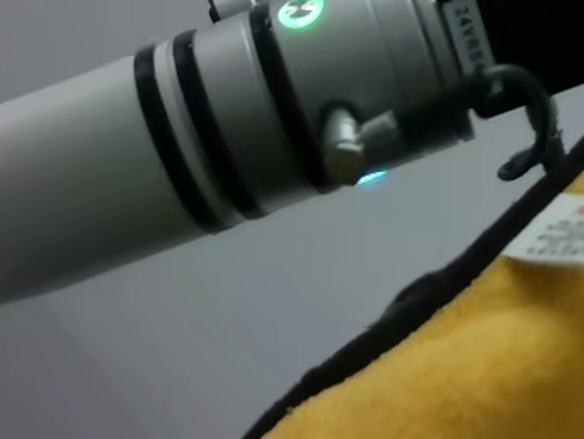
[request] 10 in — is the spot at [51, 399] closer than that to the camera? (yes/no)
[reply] no
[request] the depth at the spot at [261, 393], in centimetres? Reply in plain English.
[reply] The spot at [261, 393] has a depth from the camera of 66.8 cm.
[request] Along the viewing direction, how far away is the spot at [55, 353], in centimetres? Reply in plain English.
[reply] The spot at [55, 353] has a depth from the camera of 61.5 cm.
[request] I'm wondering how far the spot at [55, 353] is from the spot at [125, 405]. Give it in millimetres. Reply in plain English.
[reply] The direct distance between the spot at [125, 405] and the spot at [55, 353] works out to 54 mm.
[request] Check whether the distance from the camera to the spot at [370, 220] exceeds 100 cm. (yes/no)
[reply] no
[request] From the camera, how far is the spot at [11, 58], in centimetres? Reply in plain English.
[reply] The spot at [11, 58] has a depth from the camera of 58.3 cm.
